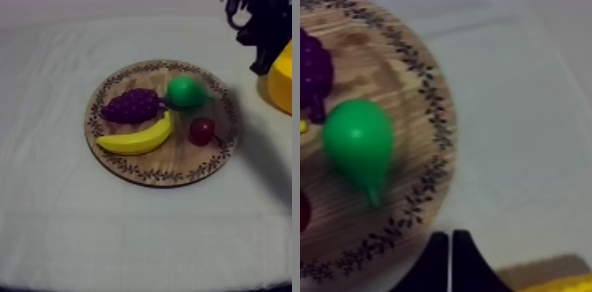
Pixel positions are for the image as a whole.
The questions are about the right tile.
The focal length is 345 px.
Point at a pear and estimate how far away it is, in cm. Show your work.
Pixel: (360, 143)
Edge pixels: (341, 169), (391, 123)
Size in the image = √((391 − 341)² + (169 − 123)²) = 68 px
True size ≈ 5.7 cm
Distance from the camera = focal length × true size / size in the image = 345 × 5.7 / 68 = 28.9 cm
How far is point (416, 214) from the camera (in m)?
0.314
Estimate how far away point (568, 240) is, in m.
0.401
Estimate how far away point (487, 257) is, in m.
0.353
